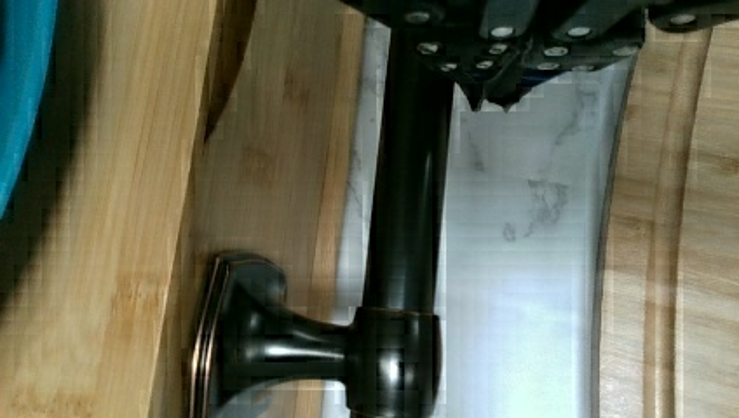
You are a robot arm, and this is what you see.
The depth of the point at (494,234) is 21 centimeters.
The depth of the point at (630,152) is 20 centimeters.
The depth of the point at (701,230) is 19 centimeters.
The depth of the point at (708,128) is 19 centimeters.
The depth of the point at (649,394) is 18 centimeters.
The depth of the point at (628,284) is 19 centimeters.
